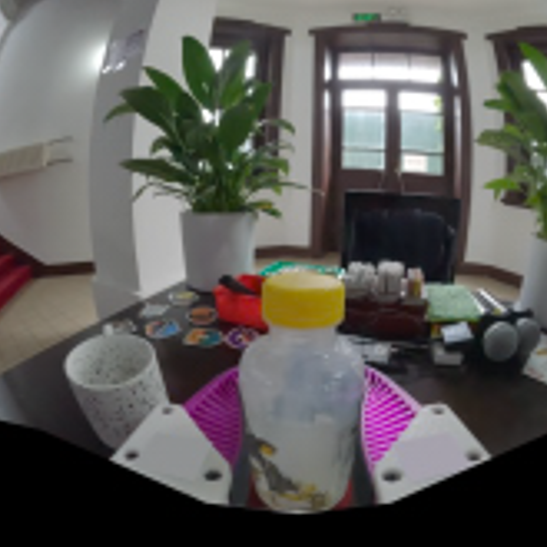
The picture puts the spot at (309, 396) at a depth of 9.9 cm.
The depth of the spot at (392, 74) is 321.0 cm.
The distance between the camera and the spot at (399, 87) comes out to 324.7 cm.
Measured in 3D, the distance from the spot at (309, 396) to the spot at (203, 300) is 46.7 cm.
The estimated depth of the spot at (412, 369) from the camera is 31.8 cm.
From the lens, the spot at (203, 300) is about 54.2 cm away.
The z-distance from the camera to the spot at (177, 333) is 41.9 cm.
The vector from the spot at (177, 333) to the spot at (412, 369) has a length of 33.3 cm.
